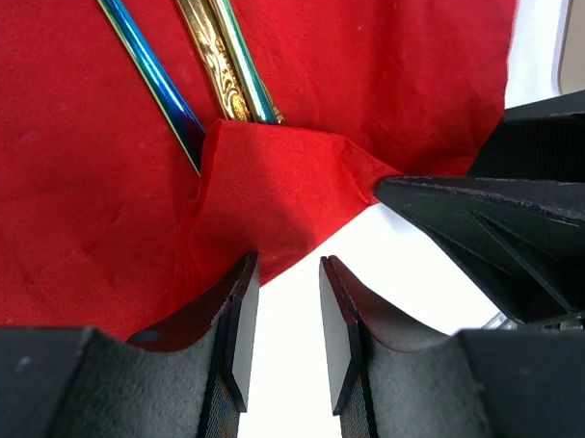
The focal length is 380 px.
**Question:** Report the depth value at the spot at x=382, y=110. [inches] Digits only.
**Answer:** 6.0

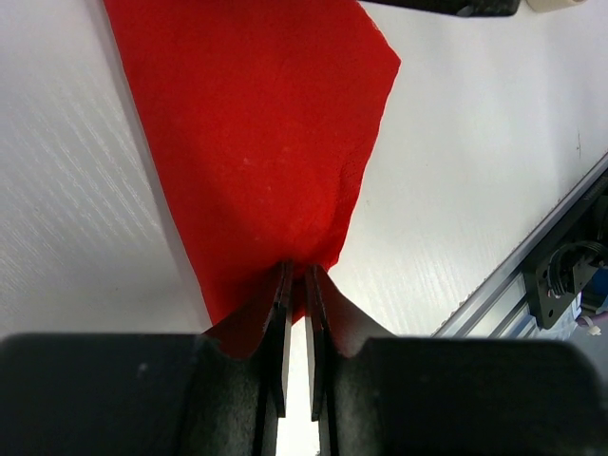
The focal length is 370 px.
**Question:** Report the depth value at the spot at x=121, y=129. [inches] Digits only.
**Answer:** 4.5

